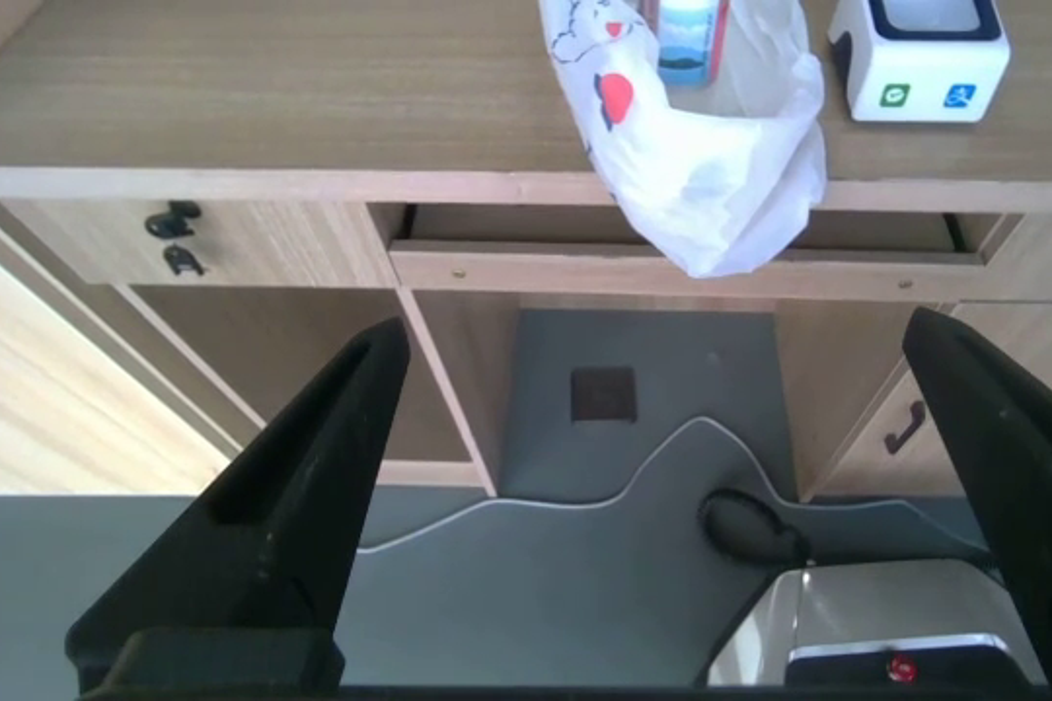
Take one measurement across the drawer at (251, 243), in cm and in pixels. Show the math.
Real span ≈ 28.5 cm
Endpoints: (43, 241), (384, 245)
Span in pixels = √((384 − 43)² + (245 − 241)²) = 341 px
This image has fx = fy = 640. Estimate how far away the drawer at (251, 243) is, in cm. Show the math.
Distance = focal length × real span / span in pixels = 640 × 28.5 / 341 = 53.5 cm
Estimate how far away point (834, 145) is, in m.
0.45
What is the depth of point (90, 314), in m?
0.61
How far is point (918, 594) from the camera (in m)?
0.77
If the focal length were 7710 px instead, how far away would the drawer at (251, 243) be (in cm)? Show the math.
Distance = focal length × real span / span in pixels = 7710 × 28.5 / 341 = 644.4 cm
